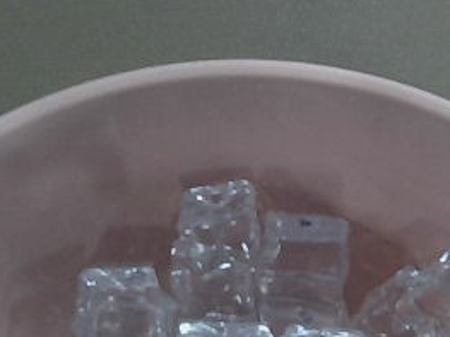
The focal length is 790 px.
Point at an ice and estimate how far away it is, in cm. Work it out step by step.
Location: (124, 324)
Edges: (76, 319), (175, 319)
Span in the image = 175 − 76 = 99 px
Actual span ≈ 2.7 cm
Depth = focal length × actual span ÷ span in the image = 790 × 2.7 ÷ 99 = 21.5 cm
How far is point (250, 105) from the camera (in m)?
0.165
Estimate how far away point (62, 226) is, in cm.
19.0
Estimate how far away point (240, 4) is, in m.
0.261
